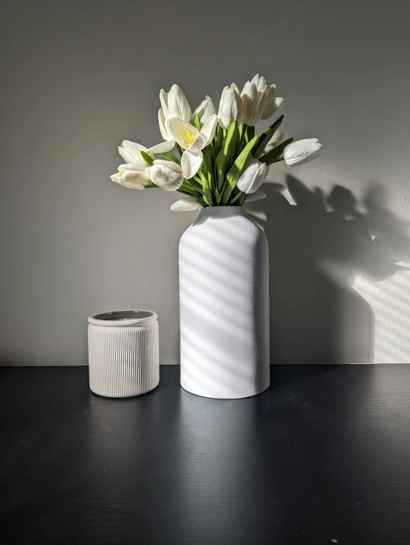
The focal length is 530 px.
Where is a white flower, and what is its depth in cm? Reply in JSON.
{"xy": [192, 142], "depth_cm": 64.5}
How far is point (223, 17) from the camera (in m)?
0.791
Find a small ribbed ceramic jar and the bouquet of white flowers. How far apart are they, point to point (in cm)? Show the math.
Small ribbed ceramic jar: pixel (123, 353), depth ~ 67.1 cm
Bouquet of white flowers: pixel (214, 147), depth ~ 68.1 cm
Offset across the image ~ 28.6 cm
Depth offset = 68.1 - 67.1 = 1.0 cm
Distance = sqrt(offset across the image**2 + depth offset**2) = sqrt(28.6**2 + 1.0**2) = 28.6 cm
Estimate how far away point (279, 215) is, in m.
0.809
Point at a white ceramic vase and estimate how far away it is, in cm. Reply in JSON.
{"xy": [224, 305], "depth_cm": 66.6}
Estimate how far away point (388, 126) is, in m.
0.804
